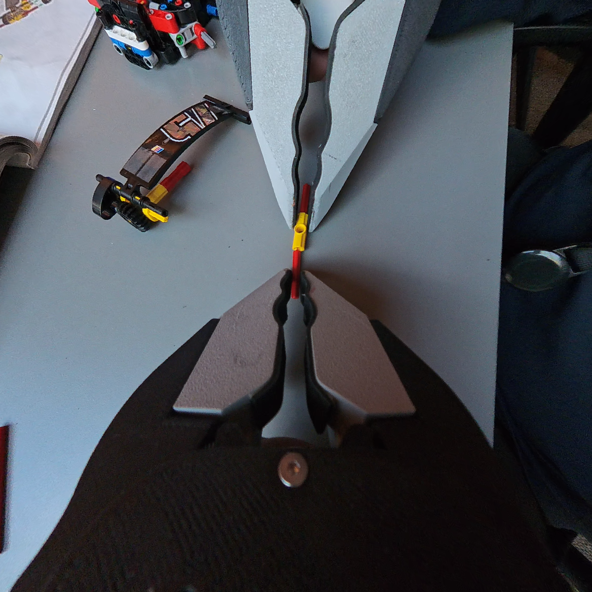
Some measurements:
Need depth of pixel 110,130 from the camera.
19.1 centimetres
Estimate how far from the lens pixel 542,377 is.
17.7 centimetres
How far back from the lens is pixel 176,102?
19.4 centimetres
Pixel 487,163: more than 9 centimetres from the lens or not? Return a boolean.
True
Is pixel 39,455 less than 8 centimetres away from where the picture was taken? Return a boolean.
False
